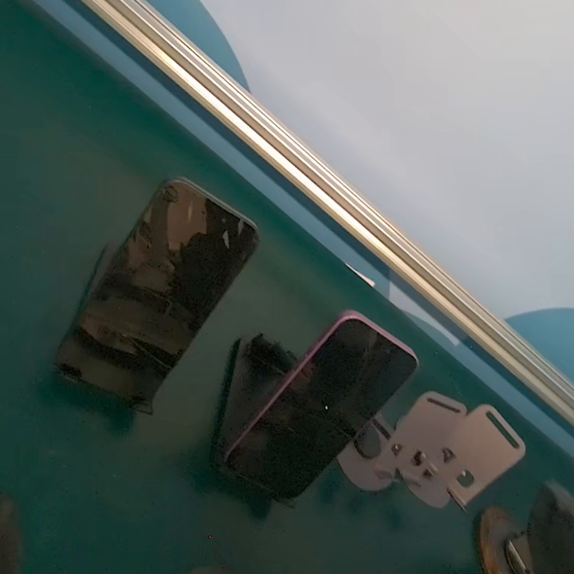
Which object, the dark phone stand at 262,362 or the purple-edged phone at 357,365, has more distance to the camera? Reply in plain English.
That's the dark phone stand.
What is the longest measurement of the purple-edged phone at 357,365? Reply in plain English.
It measures roughly 5.6 inches.
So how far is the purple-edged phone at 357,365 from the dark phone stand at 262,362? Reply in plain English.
Close to 5.2 inches.
